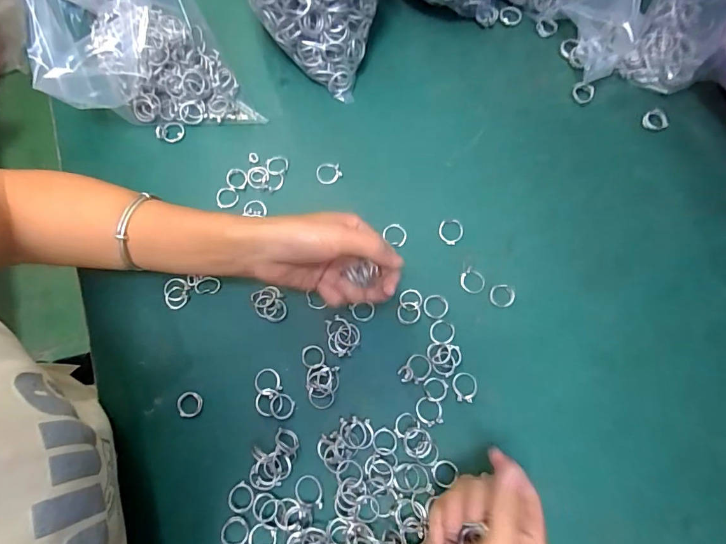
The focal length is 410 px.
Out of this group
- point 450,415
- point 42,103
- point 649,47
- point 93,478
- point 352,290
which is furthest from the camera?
point 42,103

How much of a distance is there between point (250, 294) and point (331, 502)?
0.596 feet

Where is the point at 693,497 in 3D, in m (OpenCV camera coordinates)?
(0.252, 0.174, 0.344)

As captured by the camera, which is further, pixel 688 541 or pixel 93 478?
pixel 688 541

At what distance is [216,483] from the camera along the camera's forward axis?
1.043 ft

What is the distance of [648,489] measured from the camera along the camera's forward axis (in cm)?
34.5

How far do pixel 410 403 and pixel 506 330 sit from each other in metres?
0.105

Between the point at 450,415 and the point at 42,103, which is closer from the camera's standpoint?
the point at 450,415

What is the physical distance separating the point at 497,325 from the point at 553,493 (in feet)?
0.447

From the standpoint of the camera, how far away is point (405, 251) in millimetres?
386

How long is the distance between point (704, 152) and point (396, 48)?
1.037 feet

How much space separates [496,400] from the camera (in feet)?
1.163

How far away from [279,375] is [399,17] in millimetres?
403

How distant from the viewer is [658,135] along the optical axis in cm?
43.5

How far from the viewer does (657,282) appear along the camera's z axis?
38.4cm

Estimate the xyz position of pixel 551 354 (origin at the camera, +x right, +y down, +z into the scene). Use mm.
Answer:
(158, 70, 367)

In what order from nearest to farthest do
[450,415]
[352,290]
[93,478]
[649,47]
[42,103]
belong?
1. [93,478]
2. [352,290]
3. [450,415]
4. [649,47]
5. [42,103]

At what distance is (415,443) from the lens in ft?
1.110

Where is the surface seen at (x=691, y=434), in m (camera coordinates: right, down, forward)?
(0.258, 0.129, 0.354)

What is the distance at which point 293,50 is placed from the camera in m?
0.411

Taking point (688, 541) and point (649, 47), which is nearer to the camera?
point (688, 541)

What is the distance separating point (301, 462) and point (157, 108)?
0.365 meters

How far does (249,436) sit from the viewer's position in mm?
330
